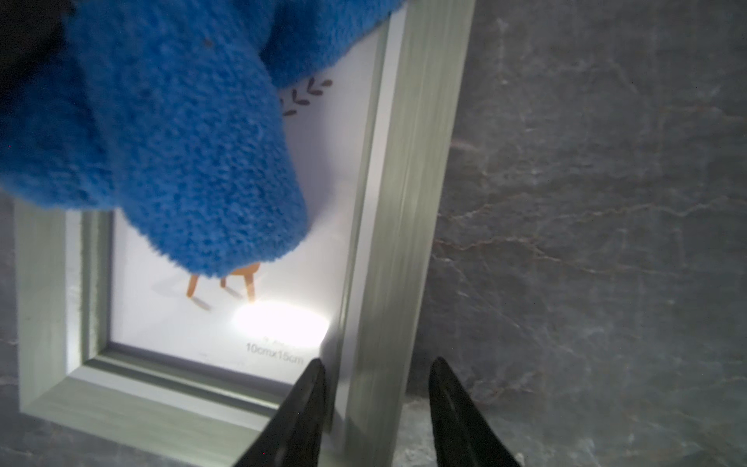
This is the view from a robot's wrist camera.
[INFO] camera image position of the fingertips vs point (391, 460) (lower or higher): higher
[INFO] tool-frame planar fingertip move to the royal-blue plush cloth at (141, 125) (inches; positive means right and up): (-2.2, 3.2)
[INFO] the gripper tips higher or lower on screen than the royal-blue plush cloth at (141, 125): lower
